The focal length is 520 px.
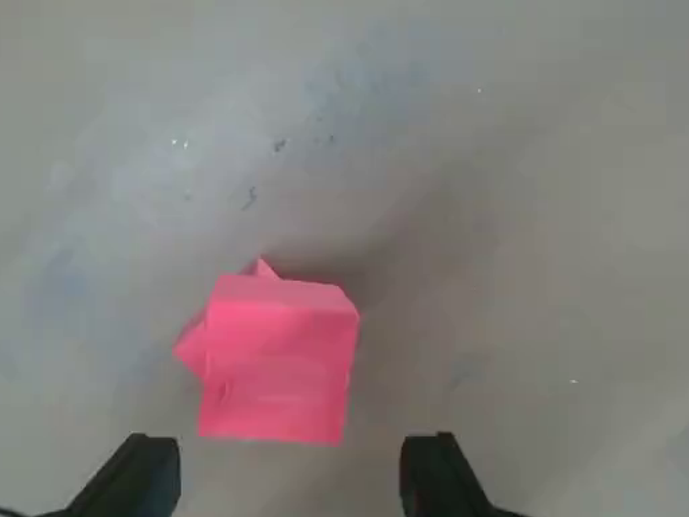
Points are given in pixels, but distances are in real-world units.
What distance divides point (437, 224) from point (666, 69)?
7.15 inches

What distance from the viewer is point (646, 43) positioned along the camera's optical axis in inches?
13.55

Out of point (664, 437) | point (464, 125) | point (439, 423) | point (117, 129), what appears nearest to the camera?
point (117, 129)

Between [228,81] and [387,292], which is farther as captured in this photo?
[387,292]

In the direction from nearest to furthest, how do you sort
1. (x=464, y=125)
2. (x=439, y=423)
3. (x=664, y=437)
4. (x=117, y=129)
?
(x=117, y=129)
(x=464, y=125)
(x=439, y=423)
(x=664, y=437)

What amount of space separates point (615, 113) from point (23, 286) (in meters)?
0.389

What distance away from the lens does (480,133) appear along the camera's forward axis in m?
0.335

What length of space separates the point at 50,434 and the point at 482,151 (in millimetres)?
330

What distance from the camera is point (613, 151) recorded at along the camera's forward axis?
13.78 inches

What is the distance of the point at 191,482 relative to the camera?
0.336 metres

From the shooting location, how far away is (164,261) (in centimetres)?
31.5

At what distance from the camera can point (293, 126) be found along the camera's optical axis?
31.7 cm

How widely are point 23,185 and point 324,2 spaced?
0.207m

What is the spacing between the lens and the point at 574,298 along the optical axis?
0.360m

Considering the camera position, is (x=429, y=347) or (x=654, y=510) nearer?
(x=429, y=347)

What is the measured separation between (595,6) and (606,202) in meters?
0.123

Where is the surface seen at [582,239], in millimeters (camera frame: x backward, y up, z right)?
(-355, 12, 160)

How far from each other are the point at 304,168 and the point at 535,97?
0.505ft

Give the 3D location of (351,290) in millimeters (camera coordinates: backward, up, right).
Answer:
(-335, -21, 4)

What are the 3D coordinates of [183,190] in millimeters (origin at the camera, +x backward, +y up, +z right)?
(-312, 41, -97)

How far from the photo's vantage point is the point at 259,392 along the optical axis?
21.2cm

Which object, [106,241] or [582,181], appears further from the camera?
[582,181]

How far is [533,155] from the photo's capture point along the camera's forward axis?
342 mm
